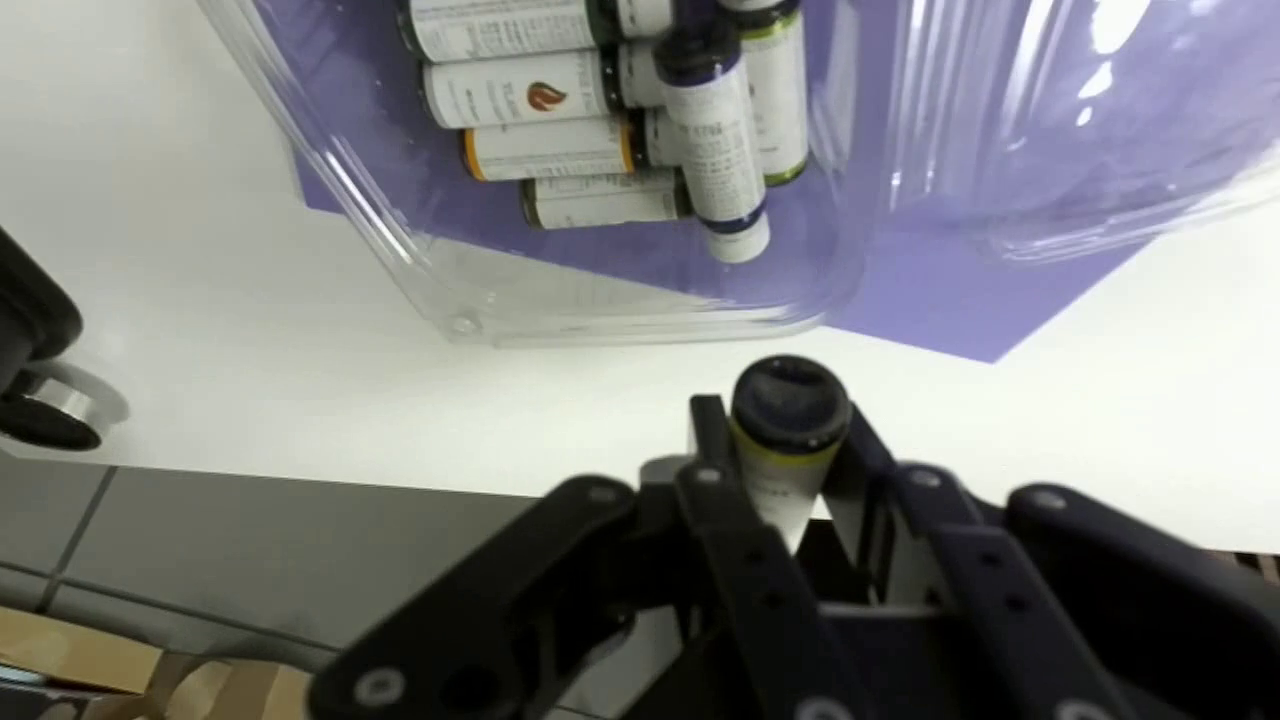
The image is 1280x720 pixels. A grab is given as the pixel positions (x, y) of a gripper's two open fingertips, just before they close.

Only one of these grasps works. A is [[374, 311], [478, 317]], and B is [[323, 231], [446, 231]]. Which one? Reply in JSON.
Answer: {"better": "B", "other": "off_balance"}

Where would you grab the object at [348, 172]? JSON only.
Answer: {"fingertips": [[359, 249], [436, 249]]}

